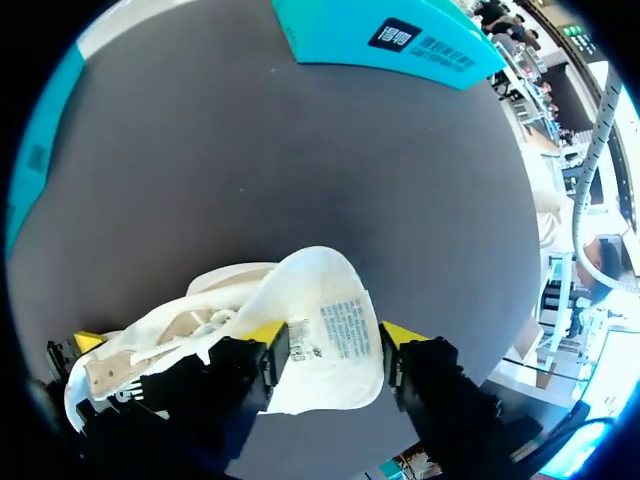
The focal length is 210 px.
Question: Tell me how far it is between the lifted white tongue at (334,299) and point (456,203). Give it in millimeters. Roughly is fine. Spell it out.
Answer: two hundred forty-three millimetres

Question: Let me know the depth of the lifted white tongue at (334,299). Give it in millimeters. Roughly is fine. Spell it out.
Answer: one hundred fifteen millimetres

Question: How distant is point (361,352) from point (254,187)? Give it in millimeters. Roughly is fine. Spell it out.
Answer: one hundred fifty-three millimetres

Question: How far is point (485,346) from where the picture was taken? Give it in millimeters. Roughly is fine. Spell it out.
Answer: three hundred five millimetres

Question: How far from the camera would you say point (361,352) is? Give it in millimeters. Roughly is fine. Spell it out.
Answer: one hundred seven millimetres

